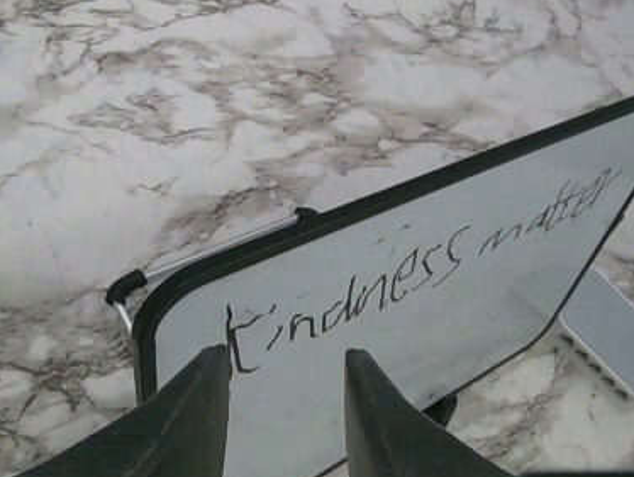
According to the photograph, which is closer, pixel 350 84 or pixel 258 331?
pixel 258 331

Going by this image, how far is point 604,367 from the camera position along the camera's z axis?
487 millimetres

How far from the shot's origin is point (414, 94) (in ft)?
1.80

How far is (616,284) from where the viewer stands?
0.56 m

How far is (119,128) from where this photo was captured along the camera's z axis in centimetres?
42.8

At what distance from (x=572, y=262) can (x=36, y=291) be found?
304 millimetres

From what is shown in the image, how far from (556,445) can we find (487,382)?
0.07m

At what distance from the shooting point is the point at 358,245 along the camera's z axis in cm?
22.8

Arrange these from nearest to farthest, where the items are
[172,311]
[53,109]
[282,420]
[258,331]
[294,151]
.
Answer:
[172,311]
[258,331]
[282,420]
[53,109]
[294,151]

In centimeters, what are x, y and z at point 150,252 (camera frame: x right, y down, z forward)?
(-10.1, 0.9, 40.2)

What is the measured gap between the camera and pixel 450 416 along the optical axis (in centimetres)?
41.4

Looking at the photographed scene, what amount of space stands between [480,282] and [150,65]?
0.27m

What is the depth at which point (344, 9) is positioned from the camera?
0.56 metres

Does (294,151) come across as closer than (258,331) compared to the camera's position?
No

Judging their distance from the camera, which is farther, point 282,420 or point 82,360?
point 82,360

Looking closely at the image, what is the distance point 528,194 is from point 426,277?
0.06 metres

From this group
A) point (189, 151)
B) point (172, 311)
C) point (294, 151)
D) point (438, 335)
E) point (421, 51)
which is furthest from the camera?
point (421, 51)

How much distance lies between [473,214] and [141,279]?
204 mm

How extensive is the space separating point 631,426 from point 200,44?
430 mm

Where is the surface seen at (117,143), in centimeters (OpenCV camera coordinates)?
(-12.6, -5.9, 42.3)

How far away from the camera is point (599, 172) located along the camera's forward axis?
0.32 m

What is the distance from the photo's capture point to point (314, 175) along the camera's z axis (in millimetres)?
475

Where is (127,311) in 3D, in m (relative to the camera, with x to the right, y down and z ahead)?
(-0.109, 0.042, 0.380)
